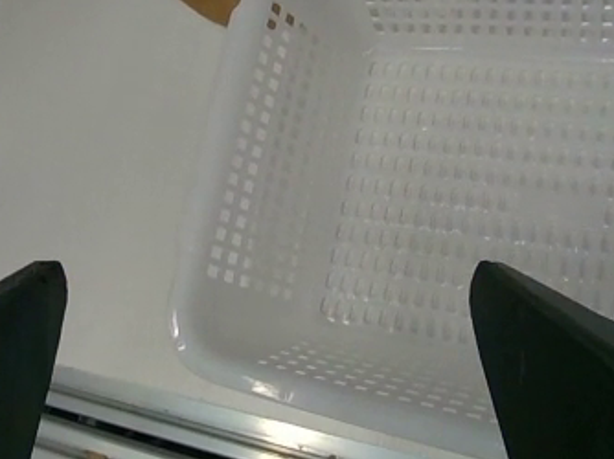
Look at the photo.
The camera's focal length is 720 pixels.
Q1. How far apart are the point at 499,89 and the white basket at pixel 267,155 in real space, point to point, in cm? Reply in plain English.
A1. The vector from the point at 499,89 to the white basket at pixel 267,155 has a length of 15.0 cm.

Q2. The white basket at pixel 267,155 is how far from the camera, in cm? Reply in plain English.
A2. Relative to the camera, the white basket at pixel 267,155 sits at a depth of 41.3 cm.

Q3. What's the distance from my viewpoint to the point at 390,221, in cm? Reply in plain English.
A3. The distance between the lens and the point at 390,221 is 44.8 cm.

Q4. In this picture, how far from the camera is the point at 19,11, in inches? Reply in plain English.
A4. Relative to the camera, the point at 19,11 sits at a depth of 23.7 in.

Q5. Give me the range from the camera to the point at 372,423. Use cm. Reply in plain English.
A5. Along the camera's viewing axis, the point at 372,423 is 32.2 cm out.

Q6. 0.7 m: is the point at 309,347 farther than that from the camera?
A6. No.

